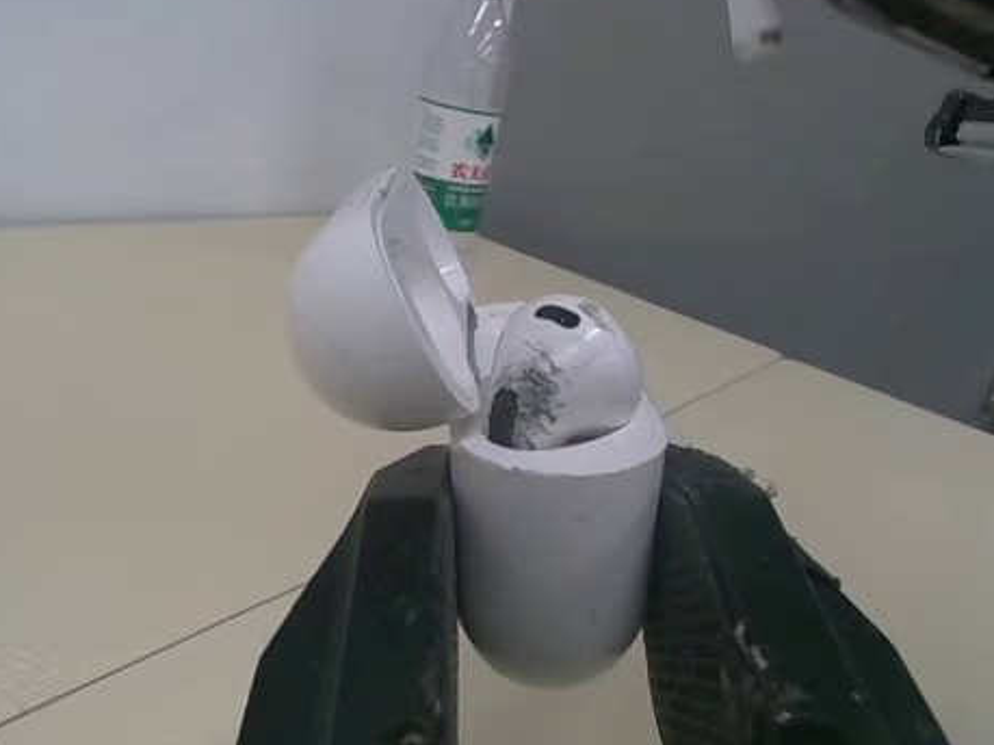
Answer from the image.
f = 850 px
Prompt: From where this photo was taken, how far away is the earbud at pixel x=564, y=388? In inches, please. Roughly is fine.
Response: 3 inches or so.

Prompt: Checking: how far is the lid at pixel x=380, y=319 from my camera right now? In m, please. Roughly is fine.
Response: Roughly 0.07 metres.

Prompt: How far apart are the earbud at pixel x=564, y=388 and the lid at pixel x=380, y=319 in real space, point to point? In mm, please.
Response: approx 18 millimetres

